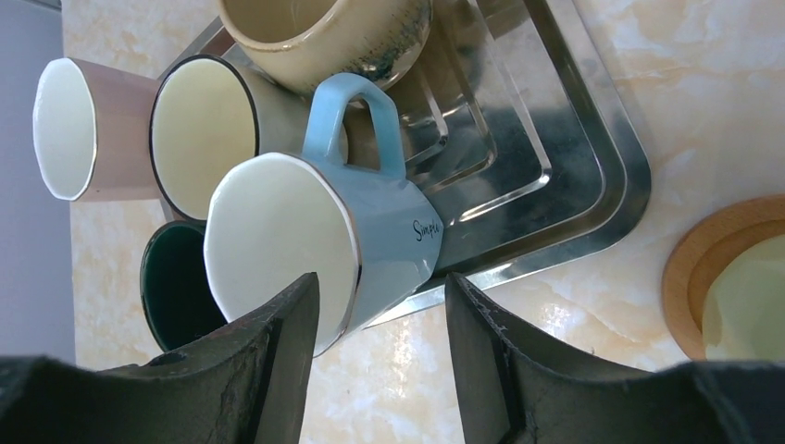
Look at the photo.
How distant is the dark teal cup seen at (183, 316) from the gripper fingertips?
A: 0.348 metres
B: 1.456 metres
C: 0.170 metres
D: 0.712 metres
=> C
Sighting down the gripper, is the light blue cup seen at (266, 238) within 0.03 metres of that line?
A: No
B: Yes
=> A
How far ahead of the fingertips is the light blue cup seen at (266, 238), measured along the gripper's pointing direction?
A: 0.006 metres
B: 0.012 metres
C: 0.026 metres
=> C
